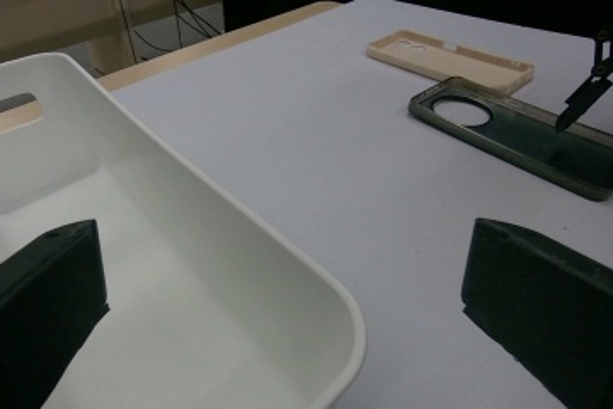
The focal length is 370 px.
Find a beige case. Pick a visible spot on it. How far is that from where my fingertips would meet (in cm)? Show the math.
Where the fingertips would meet: at (285, 229), depth ≈ 11.4 cm
Beige case: at (411, 50), depth ≈ 45.3 cm
Ahead = object depth - fingertip depth = 45.3 - 11.4 = 33.9 cm
Right of the fingertips ≈ 18.5 cm
Down from the fingertips ≈ -19.8 cm
Distance = sqrt(ahead^2 + right^2 + down^2) = sqrt(33.9^2 + 18.5^2 + (-19.8)^2) = 43.4 cm
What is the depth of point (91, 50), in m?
1.978
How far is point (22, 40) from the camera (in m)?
1.380
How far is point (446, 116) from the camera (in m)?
0.351
